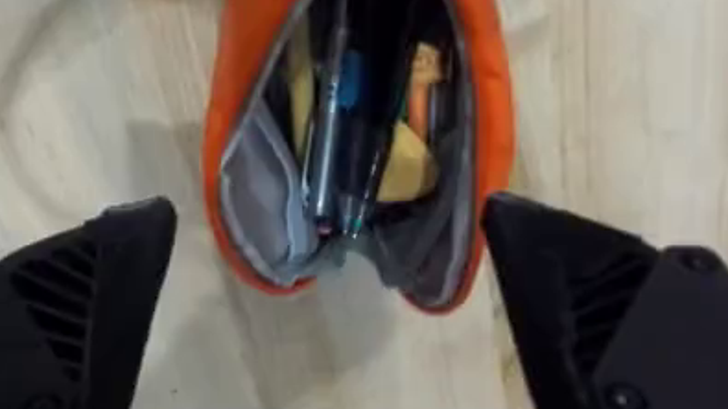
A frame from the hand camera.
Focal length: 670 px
lens-to-bag @ (262, 50) distance	210 mm.
the point at (504, 153) observed depth	227 mm.
the point at (340, 39) vs the point at (467, 385) closest	The point at (340, 39).
the point at (155, 334) distance from viewpoint	353 mm.
the point at (598, 74) distance from lens	331 mm.
Euclidean the bag @ (262, 50)–the point at (340, 39)	58 mm.
the point at (196, 314) distance to camera	352 mm.
the point at (662, 65) z-depth	334 mm.
